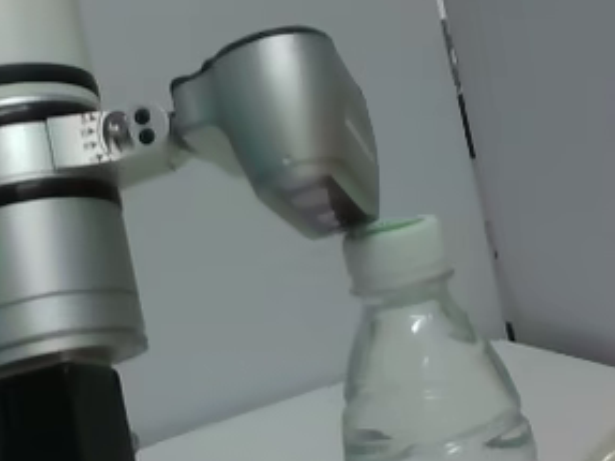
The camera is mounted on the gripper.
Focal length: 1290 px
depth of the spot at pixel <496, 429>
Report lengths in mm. 404 mm from the camera.
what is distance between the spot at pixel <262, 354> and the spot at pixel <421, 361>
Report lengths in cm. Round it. roughly 49 cm
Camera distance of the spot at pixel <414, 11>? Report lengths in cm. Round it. The depth is 91 cm.
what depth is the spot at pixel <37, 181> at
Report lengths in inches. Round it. About 15 in.
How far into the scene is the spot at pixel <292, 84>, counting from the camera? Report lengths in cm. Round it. Depth: 37 cm.
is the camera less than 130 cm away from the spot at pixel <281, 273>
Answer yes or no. Yes.
